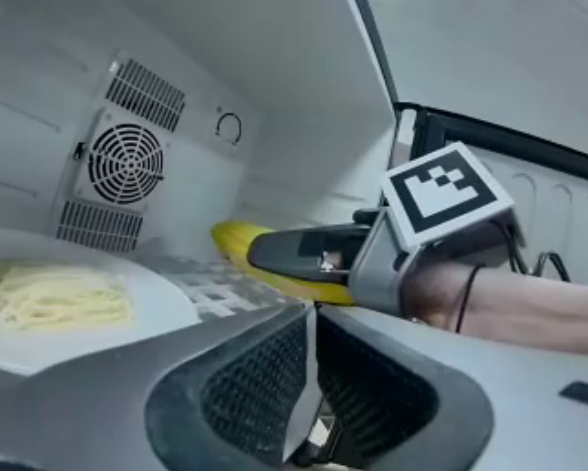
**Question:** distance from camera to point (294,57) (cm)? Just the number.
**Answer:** 22.2

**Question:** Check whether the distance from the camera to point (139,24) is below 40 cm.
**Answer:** Yes.

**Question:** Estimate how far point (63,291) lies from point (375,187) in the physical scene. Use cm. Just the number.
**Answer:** 29.8

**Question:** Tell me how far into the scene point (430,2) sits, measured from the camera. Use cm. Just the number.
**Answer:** 159.4

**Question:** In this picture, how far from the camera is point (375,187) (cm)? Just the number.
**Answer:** 31.3

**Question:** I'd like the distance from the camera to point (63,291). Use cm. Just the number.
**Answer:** 11.6

